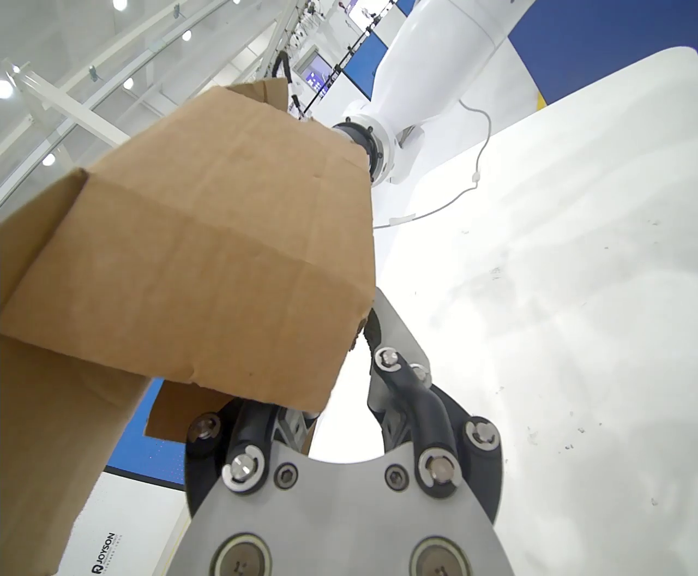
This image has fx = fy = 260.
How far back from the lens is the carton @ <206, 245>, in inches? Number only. 2.6
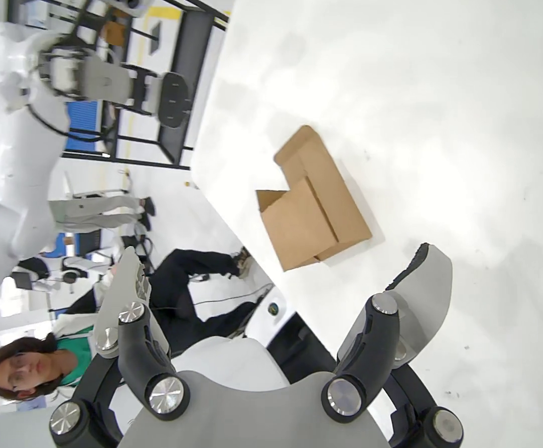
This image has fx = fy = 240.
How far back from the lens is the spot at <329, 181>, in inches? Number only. 12.8
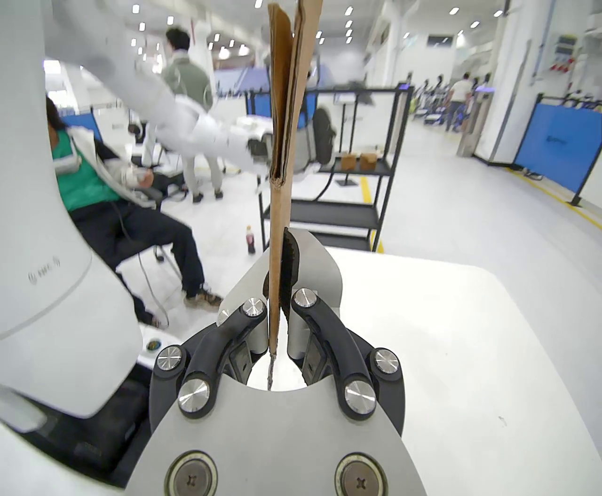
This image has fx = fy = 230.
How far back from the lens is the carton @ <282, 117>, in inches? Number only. 2.6
